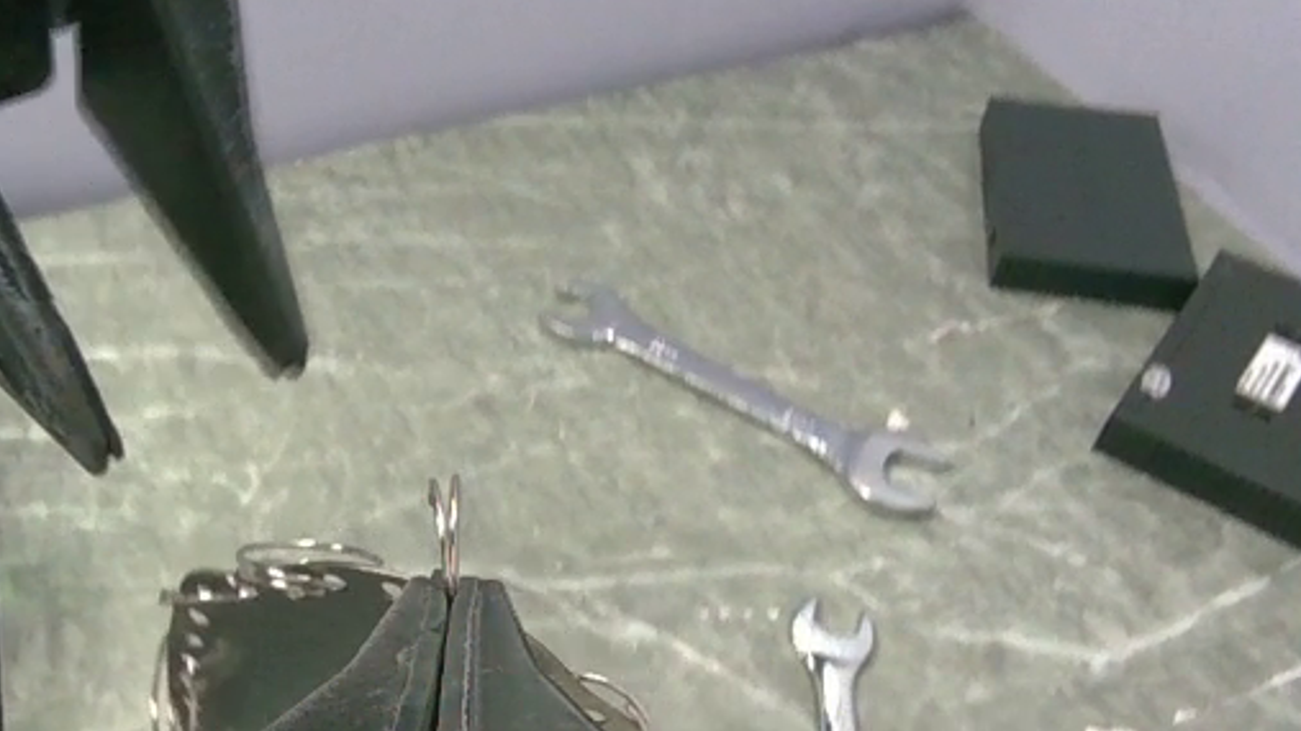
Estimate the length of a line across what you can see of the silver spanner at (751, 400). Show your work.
Physical span ≈ 18.2 cm
Edge pixels: (572, 313), (888, 468)
Span in pixels = sqrt((888 - 572)^2 + (468 - 313)^2) = 352 px
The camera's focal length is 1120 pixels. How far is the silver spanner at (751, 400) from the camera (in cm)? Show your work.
Depth = focal length * physical span / span in pixels = 1120 * 18.2 / 352 = 57.9 cm
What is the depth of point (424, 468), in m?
0.542
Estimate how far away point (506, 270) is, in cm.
63.4
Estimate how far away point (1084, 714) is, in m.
0.450
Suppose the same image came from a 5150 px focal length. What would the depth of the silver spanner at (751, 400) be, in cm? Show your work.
Depth = focal length * physical span / span in pixels = 5150 * 18.2 / 352 = 266.3 cm
